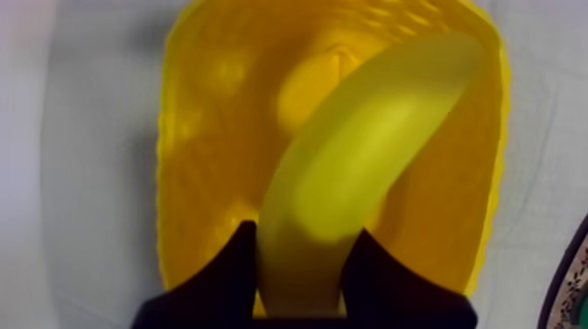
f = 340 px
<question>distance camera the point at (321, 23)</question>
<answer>234 millimeters</answer>
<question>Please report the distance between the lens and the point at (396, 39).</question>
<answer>233 millimeters</answer>
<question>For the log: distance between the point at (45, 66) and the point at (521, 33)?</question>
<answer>502 millimeters</answer>
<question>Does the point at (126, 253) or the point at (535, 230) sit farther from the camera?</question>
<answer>the point at (126, 253)</answer>
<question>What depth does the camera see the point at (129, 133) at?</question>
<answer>297 millimeters</answer>
